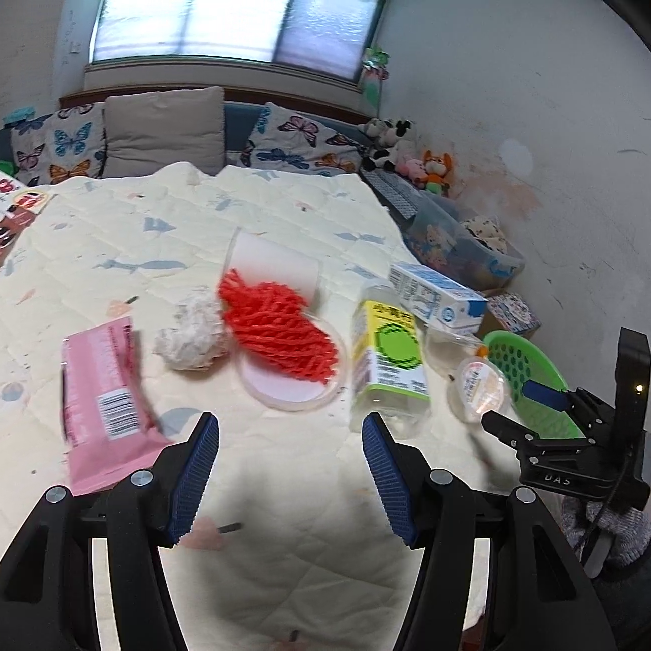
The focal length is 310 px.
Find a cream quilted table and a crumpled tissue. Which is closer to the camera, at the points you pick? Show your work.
Cream quilted table: at (279, 211), depth ≈ 44.4 cm
Crumpled tissue: at (191, 332), depth ≈ 19.9 cm
Comparison: 19.9 < 44.4
Closer: crumpled tissue
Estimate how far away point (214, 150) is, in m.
1.238
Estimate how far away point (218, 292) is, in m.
0.220
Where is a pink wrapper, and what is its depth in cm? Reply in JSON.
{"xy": [104, 385], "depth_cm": 17.1}
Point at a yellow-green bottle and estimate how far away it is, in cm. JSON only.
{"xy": [389, 355], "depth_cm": 22.5}
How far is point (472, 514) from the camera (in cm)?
5.8
